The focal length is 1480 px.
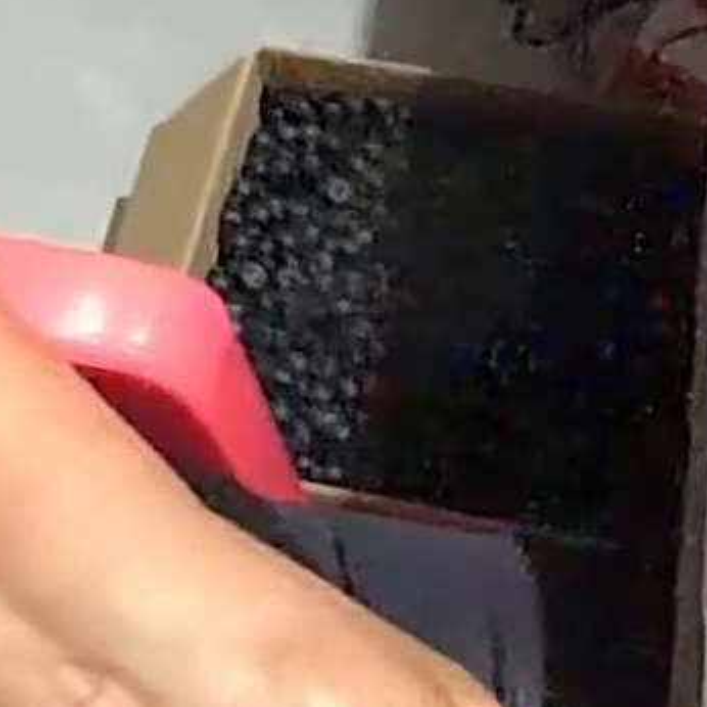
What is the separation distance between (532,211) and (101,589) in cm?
52.8

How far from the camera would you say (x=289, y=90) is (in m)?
0.812

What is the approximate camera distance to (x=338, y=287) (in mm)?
754

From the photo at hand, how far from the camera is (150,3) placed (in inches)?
45.05

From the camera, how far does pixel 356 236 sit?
0.768 meters

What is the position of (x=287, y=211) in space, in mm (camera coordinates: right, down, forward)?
(-34, -74, 784)

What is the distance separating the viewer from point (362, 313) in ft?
2.449

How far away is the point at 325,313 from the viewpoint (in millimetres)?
750

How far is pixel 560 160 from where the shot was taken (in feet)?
2.501

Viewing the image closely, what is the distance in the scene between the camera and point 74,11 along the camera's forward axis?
3.779 ft

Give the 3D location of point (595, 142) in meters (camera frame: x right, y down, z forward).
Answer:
(0.125, -0.109, 0.761)

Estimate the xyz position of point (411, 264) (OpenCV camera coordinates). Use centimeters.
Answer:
(3.0, -4.5, 75.4)

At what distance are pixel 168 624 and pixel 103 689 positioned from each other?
1.6cm

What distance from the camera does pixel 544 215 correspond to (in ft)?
2.466
